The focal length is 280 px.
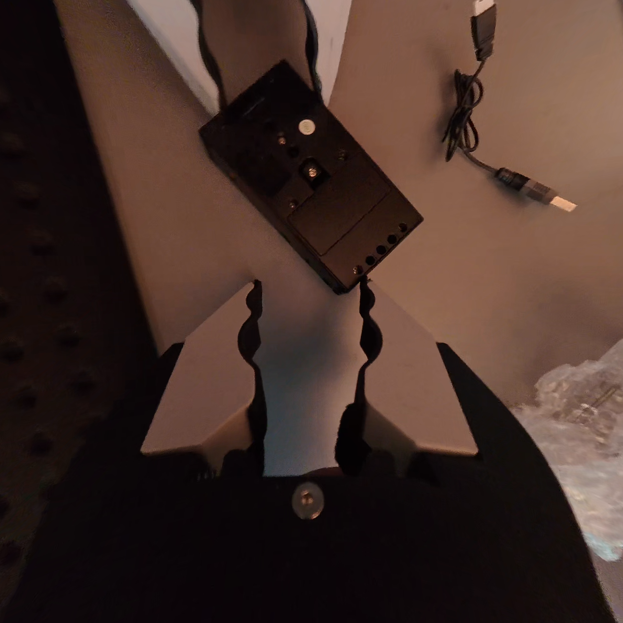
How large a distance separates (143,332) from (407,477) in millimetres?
138

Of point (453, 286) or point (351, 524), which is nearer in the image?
point (351, 524)

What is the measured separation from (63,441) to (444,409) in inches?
6.30

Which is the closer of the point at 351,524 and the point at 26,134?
the point at 351,524

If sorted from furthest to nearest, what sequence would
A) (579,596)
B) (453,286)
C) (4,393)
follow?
(453,286) > (4,393) > (579,596)

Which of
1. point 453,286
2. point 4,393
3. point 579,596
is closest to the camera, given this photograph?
point 579,596

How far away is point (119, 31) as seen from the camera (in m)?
0.146

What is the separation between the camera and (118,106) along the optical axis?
146 millimetres

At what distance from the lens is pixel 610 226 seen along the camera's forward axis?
18.2 cm

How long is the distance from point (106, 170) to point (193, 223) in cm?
5.2

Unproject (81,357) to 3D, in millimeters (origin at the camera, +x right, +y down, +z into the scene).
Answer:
(-106, 21, 127)

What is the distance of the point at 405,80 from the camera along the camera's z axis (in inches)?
6.51

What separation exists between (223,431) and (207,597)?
0.095 feet

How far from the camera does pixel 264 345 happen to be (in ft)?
0.514

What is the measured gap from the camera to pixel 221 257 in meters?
0.154

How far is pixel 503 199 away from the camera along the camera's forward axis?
0.173 metres

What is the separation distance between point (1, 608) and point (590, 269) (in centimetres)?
35.9

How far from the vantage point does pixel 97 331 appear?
130 millimetres

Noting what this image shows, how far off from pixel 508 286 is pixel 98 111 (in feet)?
0.835

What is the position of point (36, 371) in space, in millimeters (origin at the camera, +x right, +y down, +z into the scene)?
(-123, 27, 124)

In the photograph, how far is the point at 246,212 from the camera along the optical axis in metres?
0.155

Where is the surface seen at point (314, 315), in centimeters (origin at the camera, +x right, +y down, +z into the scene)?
(0.2, 0.3, 16.0)
